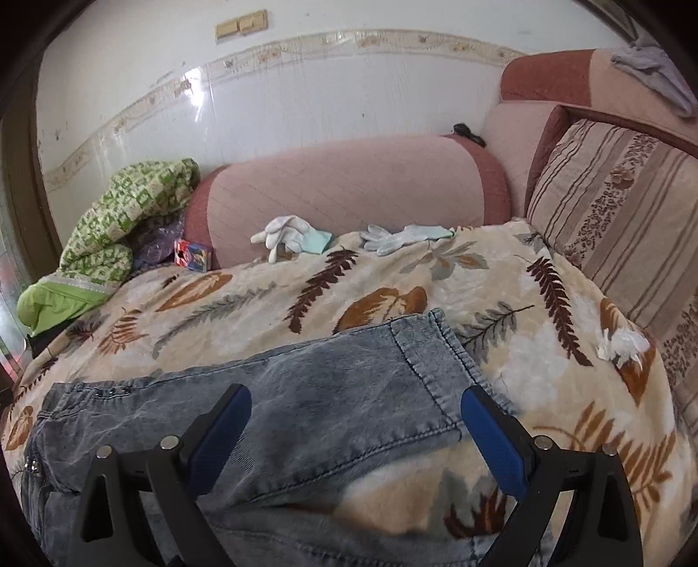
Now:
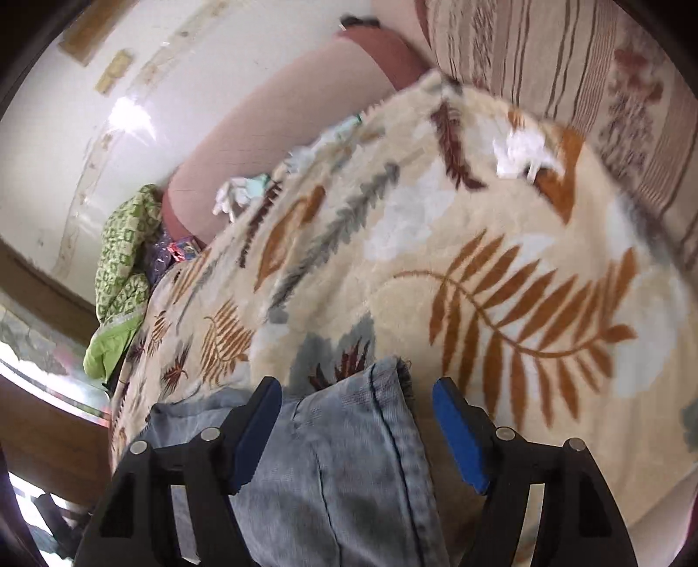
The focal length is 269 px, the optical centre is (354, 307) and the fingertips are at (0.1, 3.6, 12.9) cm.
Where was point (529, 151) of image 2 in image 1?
[630, 347]
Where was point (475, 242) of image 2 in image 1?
[589, 411]
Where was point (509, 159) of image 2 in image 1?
[606, 344]
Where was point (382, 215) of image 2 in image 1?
[508, 358]
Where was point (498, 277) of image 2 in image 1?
[603, 440]
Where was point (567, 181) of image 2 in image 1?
[643, 375]
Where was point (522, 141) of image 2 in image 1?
[627, 338]
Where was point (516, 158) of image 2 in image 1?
[613, 346]
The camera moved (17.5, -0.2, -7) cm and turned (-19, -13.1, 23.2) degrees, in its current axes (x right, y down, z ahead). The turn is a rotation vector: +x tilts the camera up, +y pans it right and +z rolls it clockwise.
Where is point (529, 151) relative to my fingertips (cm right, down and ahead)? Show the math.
Same point in image 1: (630, 347)
Lens distortion: too large to triangulate
Depth by eye ≈ 16.0 cm
Right of the camera ≈ 14.7 cm
Down from the camera ≈ -13.0 cm
Offset = (right, down, depth) - fingertips = (14.7, -13.0, 16.0) - (0.1, 3.6, 12.9) = (14.6, -16.6, 3.1) cm
Between the fingers? no
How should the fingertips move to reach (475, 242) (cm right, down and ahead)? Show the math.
Same point in image 1: (589, 411)
Lens distortion: too large to triangulate
Depth by eye ≈ 18.7 cm
Right of the camera ≈ 9.4 cm
Down from the camera ≈ -5.0 cm
Offset = (right, down, depth) - fingertips = (9.4, -5.0, 18.7) - (0.1, 3.6, 12.9) = (9.3, -8.6, 5.8) cm
Between the fingers? no
